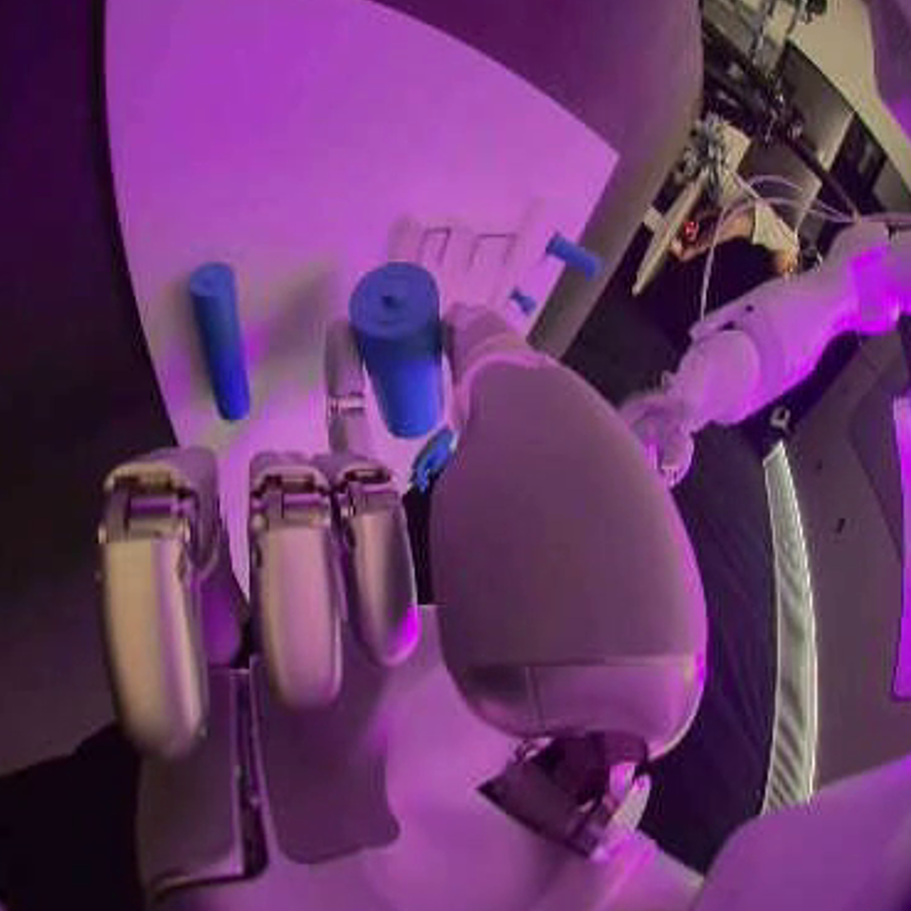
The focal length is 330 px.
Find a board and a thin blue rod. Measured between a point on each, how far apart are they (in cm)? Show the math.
Board: at (280, 124), depth ≈ 7.6 cm
Thin blue rod: at (218, 339), depth ≈ 8.9 cm
Difference in the image plane ≈ 5.2 cm
Depth difference = 8.9 - 7.6 = 1.3 cm
Total distance = √(difference in the image plane² + depth difference²) = √(5.2² + 1.3²) = 5.4 cm
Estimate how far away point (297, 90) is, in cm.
7.2
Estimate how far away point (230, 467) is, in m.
0.148
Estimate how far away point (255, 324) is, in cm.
11.4
